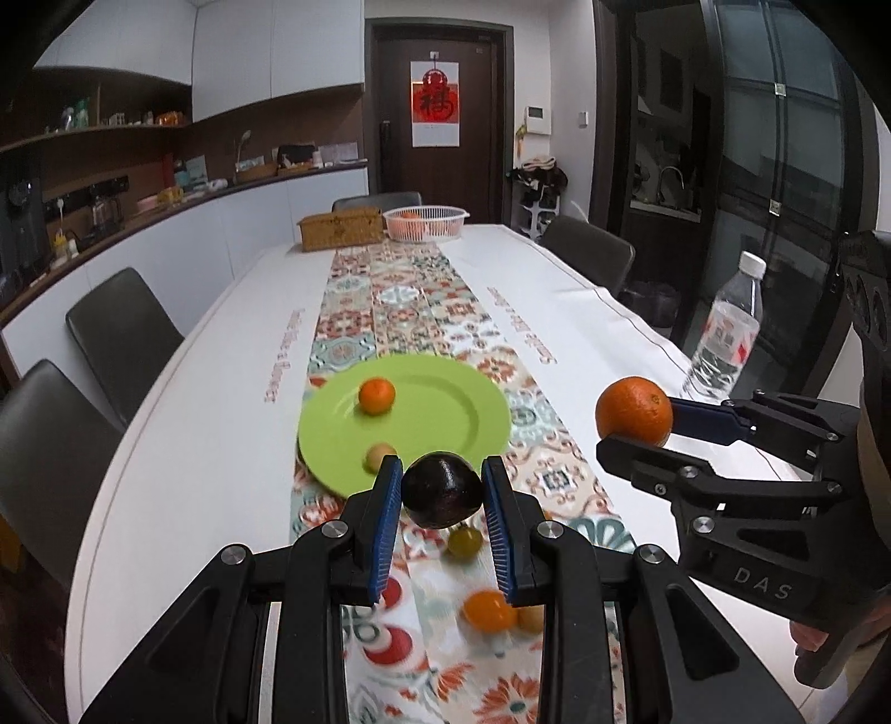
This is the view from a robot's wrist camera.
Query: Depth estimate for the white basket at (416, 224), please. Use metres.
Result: Roughly 0.903 m.
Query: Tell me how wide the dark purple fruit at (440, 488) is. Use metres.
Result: I'd estimate 0.026 m.
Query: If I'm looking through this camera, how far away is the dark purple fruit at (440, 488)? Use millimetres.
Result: I'd estimate 105 mm.
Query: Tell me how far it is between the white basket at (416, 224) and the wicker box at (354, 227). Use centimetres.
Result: 19.1 cm
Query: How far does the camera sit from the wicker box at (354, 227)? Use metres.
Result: It's 0.930 m away.
